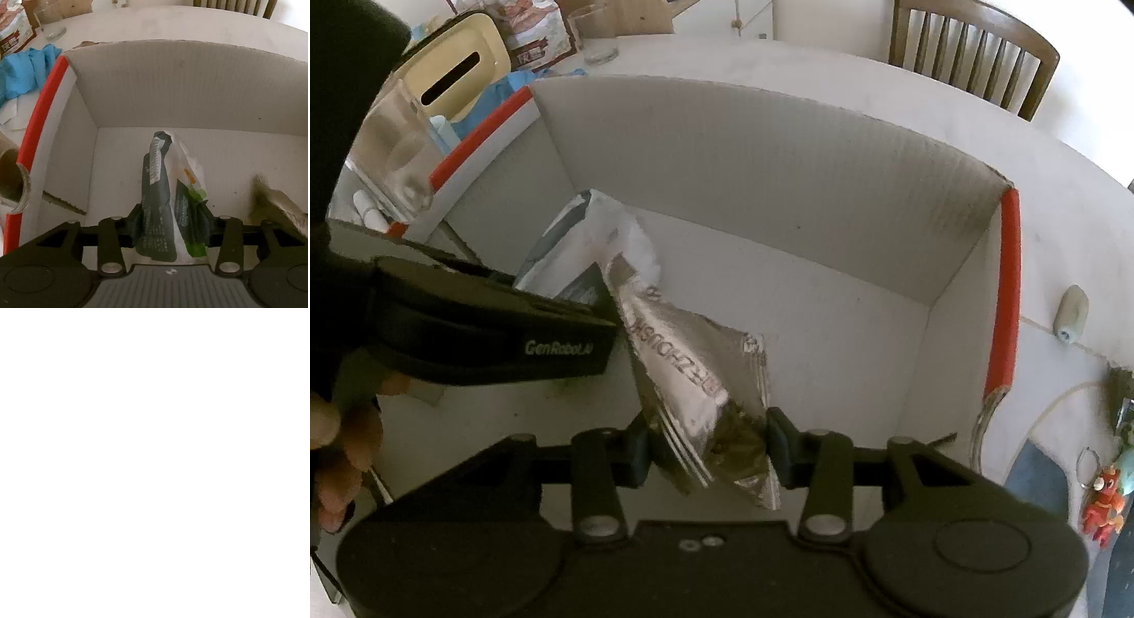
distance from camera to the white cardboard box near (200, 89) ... 16.2 cm
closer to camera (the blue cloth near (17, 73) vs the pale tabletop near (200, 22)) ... the blue cloth
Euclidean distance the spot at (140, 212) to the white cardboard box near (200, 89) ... 11.0 cm
